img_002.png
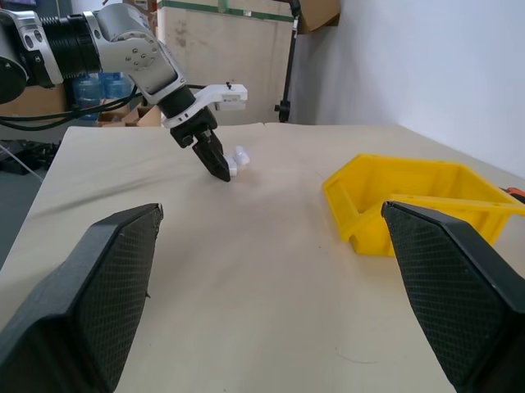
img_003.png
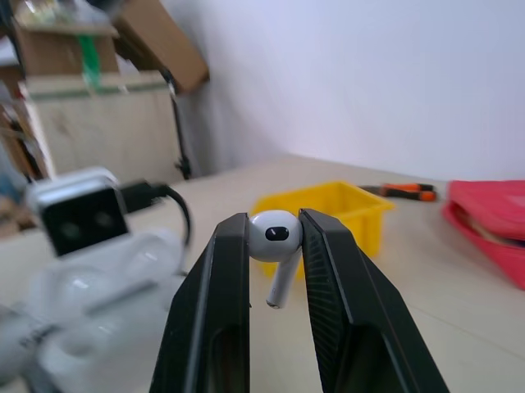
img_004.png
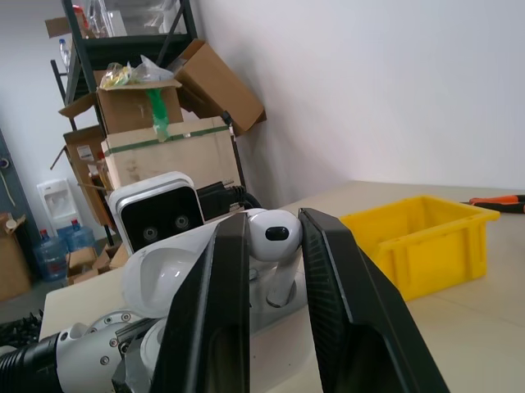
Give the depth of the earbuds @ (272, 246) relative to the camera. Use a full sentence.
Looking through the camera, the earbuds @ (272, 246) are about 91 millimetres away.

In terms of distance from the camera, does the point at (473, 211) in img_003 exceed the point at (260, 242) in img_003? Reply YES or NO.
YES.

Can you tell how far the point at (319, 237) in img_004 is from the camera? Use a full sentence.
The depth of the point at (319, 237) in img_004 is 76 millimetres.

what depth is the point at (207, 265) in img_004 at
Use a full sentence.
The distance between the lens and the point at (207, 265) in img_004 is 69 millimetres.

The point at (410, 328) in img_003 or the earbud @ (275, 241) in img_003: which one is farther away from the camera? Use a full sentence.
In terms of distance to the camera, between the point at (410, 328) in img_003 and the earbud @ (275, 241) in img_003 the larger belongs to the earbud @ (275, 241) in img_003.

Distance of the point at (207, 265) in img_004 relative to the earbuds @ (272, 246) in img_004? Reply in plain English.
Straight-line distance, the earbuds @ (272, 246) in img_004 to the point at (207, 265) in img_004: 26 millimetres.

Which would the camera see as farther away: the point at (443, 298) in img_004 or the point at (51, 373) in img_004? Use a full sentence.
Of the point at (443, 298) in img_004 and the point at (51, 373) in img_004, the one sitting further away is the point at (443, 298) in img_004.

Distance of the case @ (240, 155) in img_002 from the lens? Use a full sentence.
The range from the camera to the case @ (240, 155) in img_002 is 514 millimetres.

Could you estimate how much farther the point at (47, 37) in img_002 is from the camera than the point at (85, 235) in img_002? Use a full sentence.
Along the optical axis, the point at (47, 37) in img_002 is offset behind the point at (85, 235) in img_002 by 239 millimetres.

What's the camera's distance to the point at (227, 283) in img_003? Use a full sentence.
Looking through the camera, the point at (227, 283) in img_003 is about 64 millimetres away.

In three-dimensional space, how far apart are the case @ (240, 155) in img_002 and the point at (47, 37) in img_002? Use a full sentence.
Taking depth into account, the case @ (240, 155) in img_002 and the point at (47, 37) in img_002 are 283 millimetres apart.

